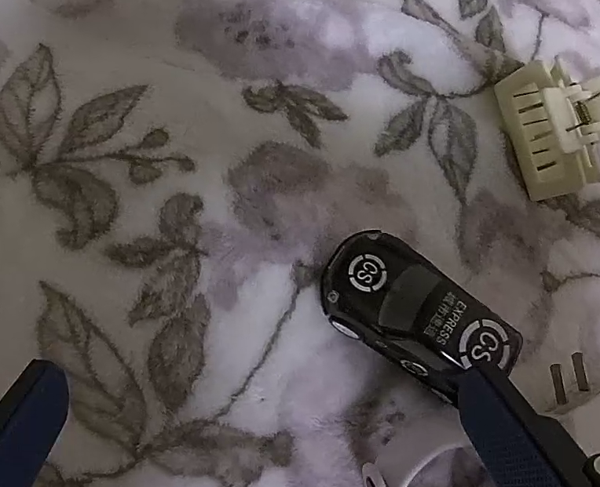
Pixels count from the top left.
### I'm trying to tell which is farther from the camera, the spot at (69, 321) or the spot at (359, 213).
The spot at (359, 213)

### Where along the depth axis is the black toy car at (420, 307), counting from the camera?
14.0 centimetres

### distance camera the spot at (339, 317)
14.9 centimetres

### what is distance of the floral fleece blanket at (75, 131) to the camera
15.0 centimetres

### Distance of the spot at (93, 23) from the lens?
15.6 centimetres

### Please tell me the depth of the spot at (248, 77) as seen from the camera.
16.8 centimetres

